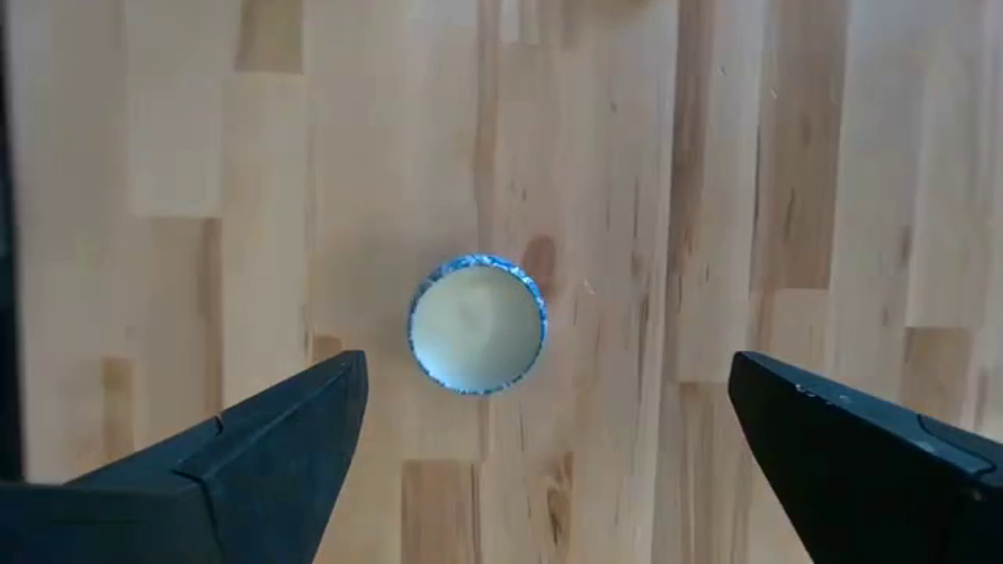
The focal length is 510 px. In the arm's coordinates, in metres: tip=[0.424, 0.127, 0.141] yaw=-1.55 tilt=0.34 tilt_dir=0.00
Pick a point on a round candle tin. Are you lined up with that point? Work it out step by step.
Round candle tin: pixel (477, 326)
Spot straight below the gripper: (533, 318)
Gap right in the image: about -0.025 m
Gap up in the image: about -0.004 m
Image right, in the arm's axes = (cos(yaw), sin(yaw)) = (cos(-1.55), sin(-1.55)) = (0.021, -1.000)
Image up, in the arm's axes = (-sin(yaw), cos(yaw)) = (1.000, 0.021)
Move = gap right * image right + gap up * image up = -0.025 * (0.021, -1.000) + (-0.004) * (1.000, 0.021) = (-0.005, 0.025) m
Goal = tip + move = (0.424, 0.127) + (-0.005, 0.025) = (0.419, 0.152) m
Distance to move = sqrt((-0.005)^2 + 0.025^2) = 0.025 m
Lined up (within 0.02 m)? 0.025 >= 0.02, so no
